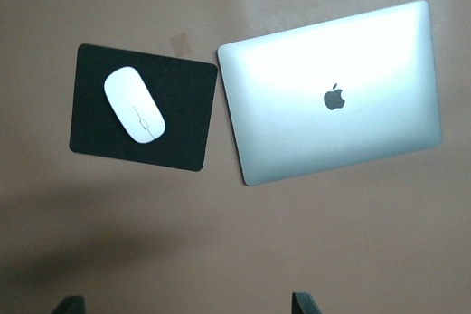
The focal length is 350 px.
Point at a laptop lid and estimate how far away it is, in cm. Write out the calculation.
Pixel: (333, 93)
Endpoints: (231, 115), (434, 72)
Size in pixels = √((434 − 231)² + (115 − 72)²) = 208 px
Real size ≈ 30.2 cm
Distance from the camera = focal length × real size / size in pixels = 350 × 30.2 / 208 = 50.8 cm
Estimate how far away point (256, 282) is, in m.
0.57
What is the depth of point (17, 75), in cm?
51.4
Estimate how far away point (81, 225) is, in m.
0.56
